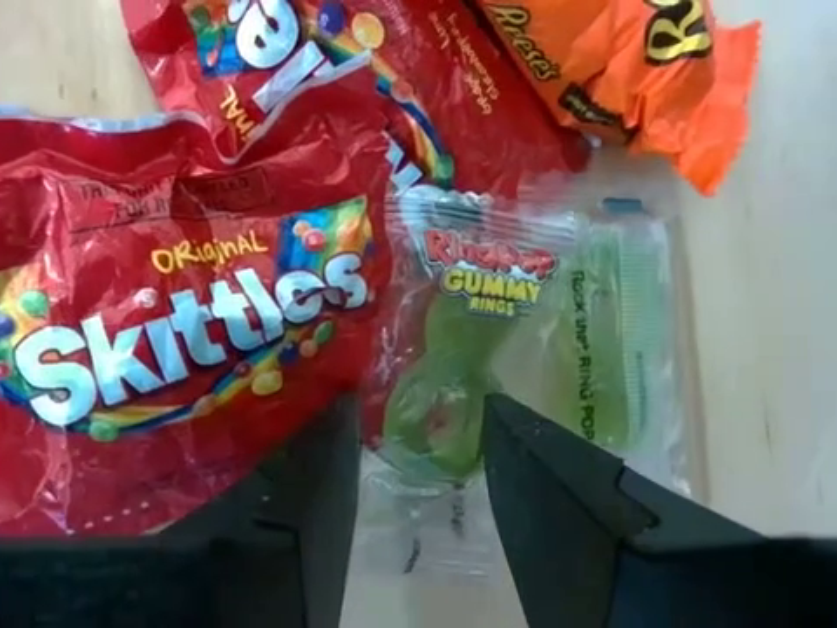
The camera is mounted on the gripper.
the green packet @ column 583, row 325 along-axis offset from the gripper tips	6 millimetres
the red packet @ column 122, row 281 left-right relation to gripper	left
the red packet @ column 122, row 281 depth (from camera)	77 millimetres
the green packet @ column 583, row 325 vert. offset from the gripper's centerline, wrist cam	up by 17 millimetres
